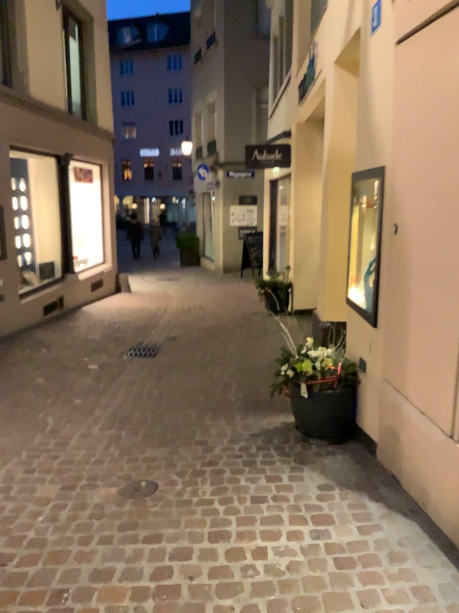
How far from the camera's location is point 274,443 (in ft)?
10.7

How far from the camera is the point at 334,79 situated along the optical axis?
351 cm

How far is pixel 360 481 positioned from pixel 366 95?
2297 mm

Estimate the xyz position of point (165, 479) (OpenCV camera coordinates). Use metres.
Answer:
(-0.35, 0.98, 2.81)

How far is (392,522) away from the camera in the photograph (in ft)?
7.51

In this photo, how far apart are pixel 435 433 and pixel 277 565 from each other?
2.87ft

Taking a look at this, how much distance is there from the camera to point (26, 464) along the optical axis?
302cm

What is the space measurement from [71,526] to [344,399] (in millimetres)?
1739

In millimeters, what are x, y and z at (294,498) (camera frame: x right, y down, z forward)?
(327, 988, 2557)

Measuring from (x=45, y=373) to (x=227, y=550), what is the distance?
3254 millimetres

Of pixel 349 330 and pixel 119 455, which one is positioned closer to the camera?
pixel 119 455

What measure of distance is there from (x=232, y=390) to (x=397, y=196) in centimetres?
238

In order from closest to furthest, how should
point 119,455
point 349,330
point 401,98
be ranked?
point 401,98 < point 119,455 < point 349,330

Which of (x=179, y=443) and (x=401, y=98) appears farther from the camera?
(x=179, y=443)

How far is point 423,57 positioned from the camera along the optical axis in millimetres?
2256

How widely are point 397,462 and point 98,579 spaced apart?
1560 mm

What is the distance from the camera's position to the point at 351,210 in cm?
350

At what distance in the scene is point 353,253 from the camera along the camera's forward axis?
3576mm

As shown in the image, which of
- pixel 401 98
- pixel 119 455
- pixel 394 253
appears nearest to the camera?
pixel 401 98

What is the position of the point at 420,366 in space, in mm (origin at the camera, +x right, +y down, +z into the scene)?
(892, 309, 2379)

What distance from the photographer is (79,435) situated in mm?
3438

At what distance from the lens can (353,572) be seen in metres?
1.97
